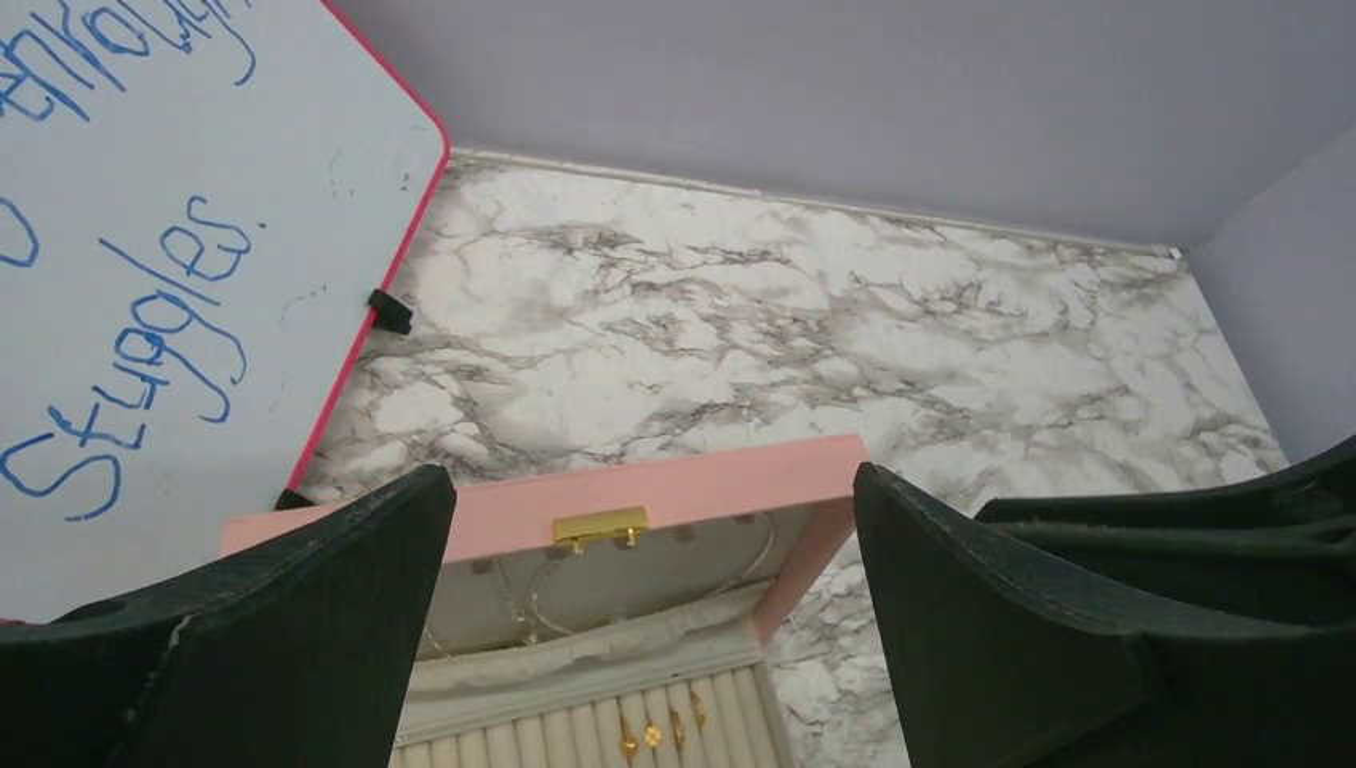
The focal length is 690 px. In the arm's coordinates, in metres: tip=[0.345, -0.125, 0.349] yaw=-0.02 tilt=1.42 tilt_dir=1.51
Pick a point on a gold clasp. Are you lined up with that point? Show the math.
Gold clasp: pixel (602, 525)
Where the gripper would land if it went straight down: (551, 659)
Offset right in the picture ≈ 0.003 m
Offset up in the picture ≈ 0.024 m
Picture right, in the arm's axes = (cos(yaw), sin(yaw)) = (cos(-0.02), sin(-0.02)) = (1.000, -0.020)
Picture up, in the arm's axes = (-sin(yaw), cos(yaw)) = (0.020, 1.000)
Move = offset right × picture right + offset up × picture up = 0.003 × (1.000, -0.020) + 0.024 × (0.020, 1.000) = (0.003, 0.024) m
Goal = tip + move = (0.345, -0.125) + (0.003, 0.024) = (0.348, -0.101) m
Distance to move = √(0.003² + 0.024²) = 0.024 m
Lined up (within 0.02 m)? 0.024 ≥ 0.02, so no
